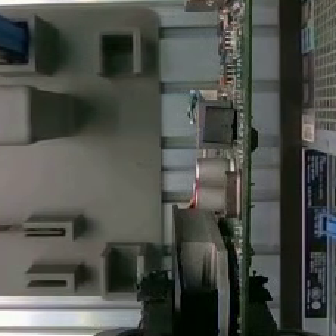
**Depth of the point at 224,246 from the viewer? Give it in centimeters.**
13.7 centimeters from the camera.

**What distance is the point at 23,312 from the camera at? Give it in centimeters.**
Close to 44.2 centimeters.

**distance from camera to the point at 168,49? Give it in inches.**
Somewhere near 16.4 inches.

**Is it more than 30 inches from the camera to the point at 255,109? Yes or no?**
no

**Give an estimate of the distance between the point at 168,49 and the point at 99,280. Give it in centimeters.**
~17.6 centimeters

